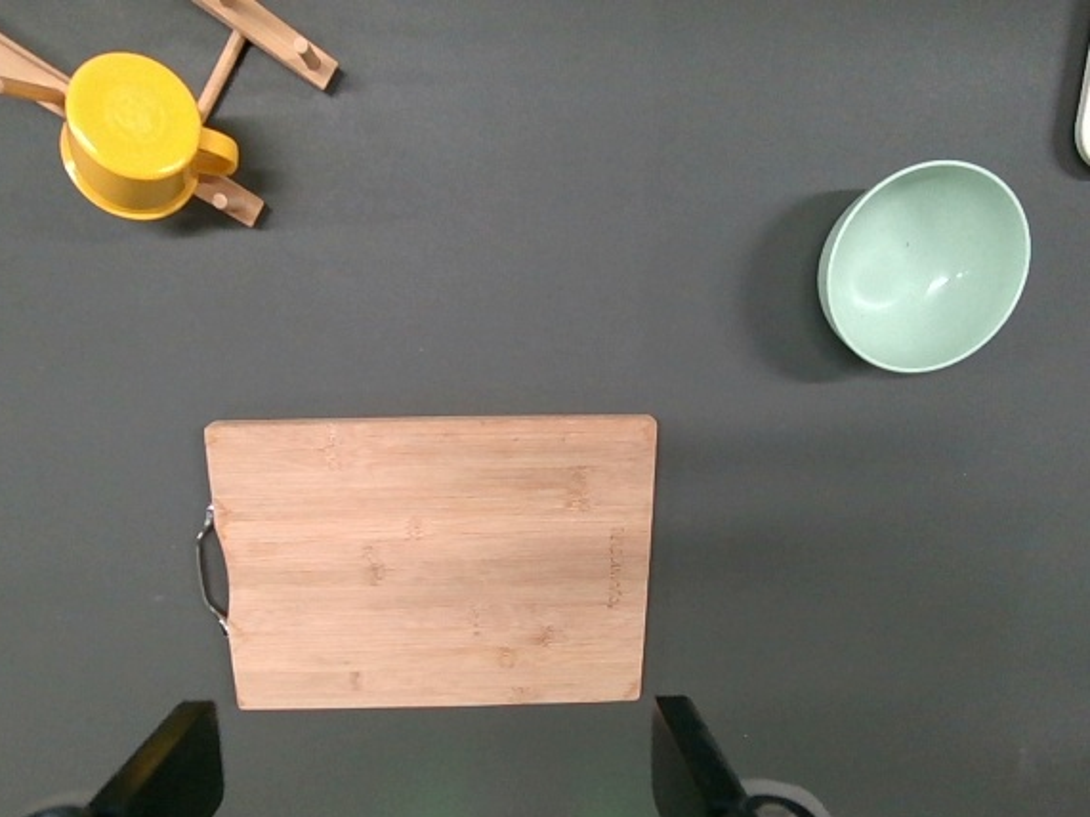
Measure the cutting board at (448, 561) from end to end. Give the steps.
Actual size ≈ 32.6 cm
Edges: (226, 566), (650, 558)
Apparent size = √((650 − 226)² + (566 − 558)²) = 424 px
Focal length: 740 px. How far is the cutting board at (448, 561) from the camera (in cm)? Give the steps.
Depth = focal length × actual size / apparent size = 740 × 32.6 / 424 = 56.9 cm
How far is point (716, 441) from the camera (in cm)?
56.2
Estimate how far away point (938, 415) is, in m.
0.563
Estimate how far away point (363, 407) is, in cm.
54.5
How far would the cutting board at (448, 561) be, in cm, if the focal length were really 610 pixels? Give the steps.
Depth = focal length × actual size / apparent size = 610 × 32.6 / 424 = 46.9 cm
